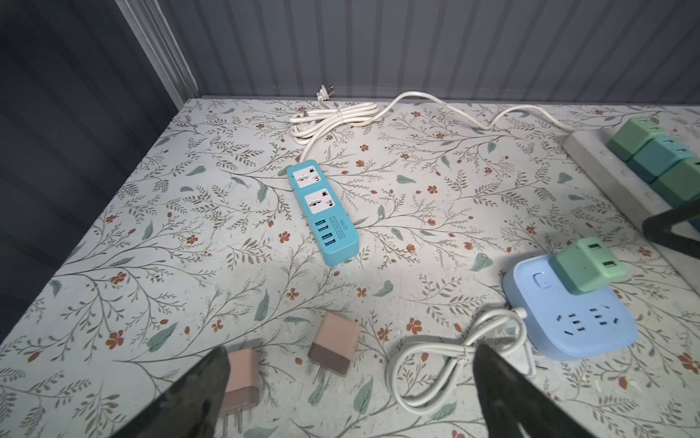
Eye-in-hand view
[request] If the photo is trimmed a little at a time from the top, which of the white power strip @ x=630, y=193 or the green plug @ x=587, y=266 gets cut off first?
[reply] The white power strip
[request] Which way in the image would the teal power strip @ x=329, y=222 need to slide to cover the white power strip @ x=630, y=193, left or right?
[reply] Right
[request] To centre the green plug in the photo, should the green plug be slid left or right, as seen from the camera?
[reply] Left
[request] In a y-up frame laid over the photo, is the y component of the offset vector from the white power strip @ x=630, y=193 toward the green plug positive or negative?
[reply] Negative
[request] If a robot used the teal power strip @ x=329, y=222's position as its estimate of where the white power strip @ x=630, y=193 is, which way would that estimate be off in the image, right or left?
[reply] Left
